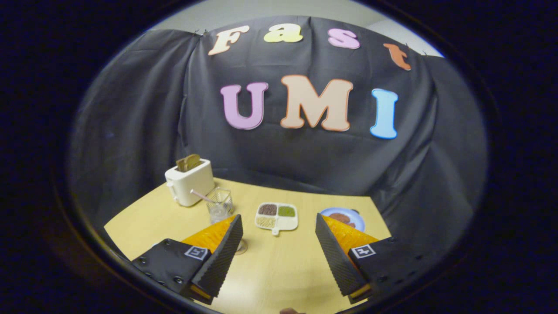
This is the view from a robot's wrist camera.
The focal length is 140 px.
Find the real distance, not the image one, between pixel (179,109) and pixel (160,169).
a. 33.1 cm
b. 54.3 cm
b. 54.3 cm
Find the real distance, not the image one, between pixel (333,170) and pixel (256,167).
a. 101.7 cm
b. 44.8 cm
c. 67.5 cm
b. 44.8 cm
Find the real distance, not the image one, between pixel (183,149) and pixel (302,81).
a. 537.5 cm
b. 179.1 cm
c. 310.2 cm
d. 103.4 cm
d. 103.4 cm
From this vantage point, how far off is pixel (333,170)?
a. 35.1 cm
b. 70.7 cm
b. 70.7 cm
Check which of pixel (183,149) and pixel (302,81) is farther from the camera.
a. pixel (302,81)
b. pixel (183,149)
b. pixel (183,149)
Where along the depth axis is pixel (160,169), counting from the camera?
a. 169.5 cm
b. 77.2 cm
b. 77.2 cm
